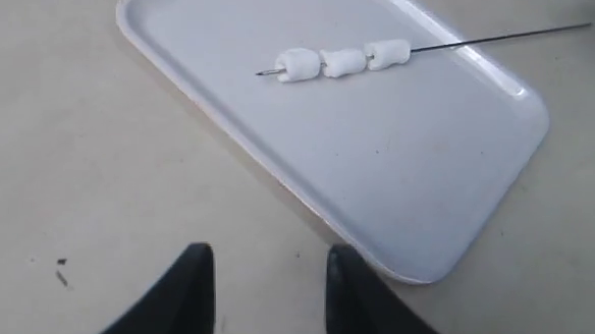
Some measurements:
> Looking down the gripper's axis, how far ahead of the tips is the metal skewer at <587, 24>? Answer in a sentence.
The approach depth from the fingertips to the metal skewer at <587, 24> is about 331 millimetres.
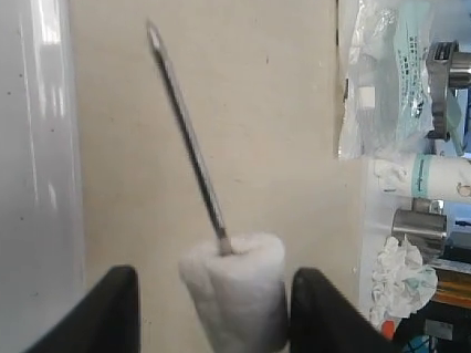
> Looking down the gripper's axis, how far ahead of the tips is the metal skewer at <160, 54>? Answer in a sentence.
The approach depth from the fingertips to the metal skewer at <160, 54> is about 204 millimetres.
